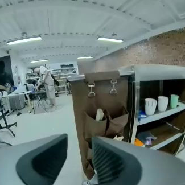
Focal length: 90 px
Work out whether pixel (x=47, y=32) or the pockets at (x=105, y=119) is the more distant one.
Pixel (x=47, y=32)
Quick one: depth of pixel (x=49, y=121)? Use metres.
~1.955 metres
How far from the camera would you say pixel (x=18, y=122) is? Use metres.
~1.801 metres
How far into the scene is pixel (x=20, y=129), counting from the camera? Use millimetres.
~1492 millimetres
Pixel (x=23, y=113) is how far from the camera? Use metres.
~2.513 metres
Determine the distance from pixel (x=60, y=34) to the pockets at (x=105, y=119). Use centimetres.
~375.9 centimetres
